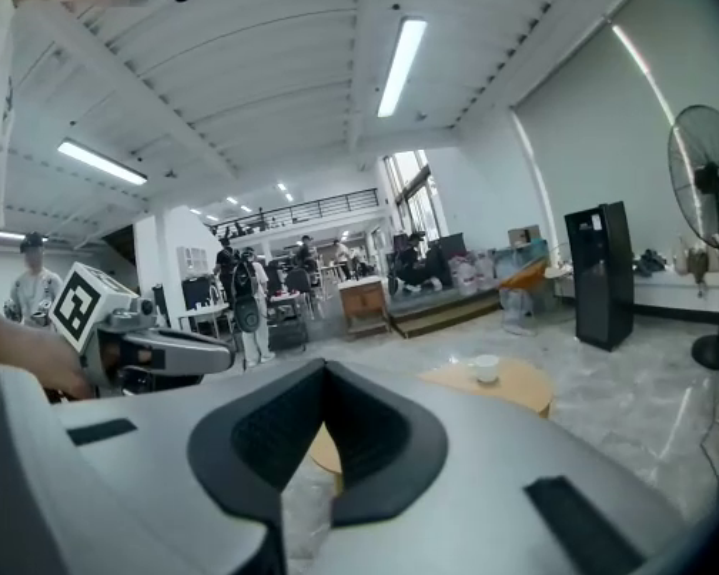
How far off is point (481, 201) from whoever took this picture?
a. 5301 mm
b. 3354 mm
b.
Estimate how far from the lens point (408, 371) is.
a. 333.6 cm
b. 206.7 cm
b.
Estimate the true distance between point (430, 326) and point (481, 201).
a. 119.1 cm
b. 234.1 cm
b.
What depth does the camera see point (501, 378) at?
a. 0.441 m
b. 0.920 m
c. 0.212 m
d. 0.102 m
b.
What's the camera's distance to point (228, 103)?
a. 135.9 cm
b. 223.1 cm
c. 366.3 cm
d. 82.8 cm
a.
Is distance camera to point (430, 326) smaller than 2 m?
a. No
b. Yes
a.
